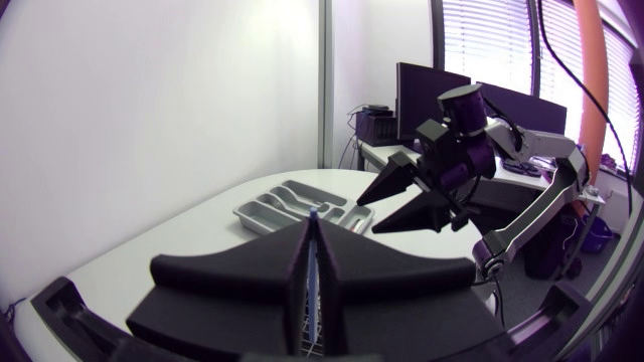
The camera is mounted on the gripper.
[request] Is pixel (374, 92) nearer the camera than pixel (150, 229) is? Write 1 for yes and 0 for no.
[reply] 0
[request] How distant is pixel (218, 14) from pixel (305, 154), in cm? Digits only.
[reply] 92.0
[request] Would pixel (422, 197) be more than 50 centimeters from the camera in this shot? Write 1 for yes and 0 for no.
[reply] 0
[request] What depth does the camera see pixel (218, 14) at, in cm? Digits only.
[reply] 68.9
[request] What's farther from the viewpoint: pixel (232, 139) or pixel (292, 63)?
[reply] pixel (292, 63)
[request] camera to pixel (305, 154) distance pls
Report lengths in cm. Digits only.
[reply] 137.9
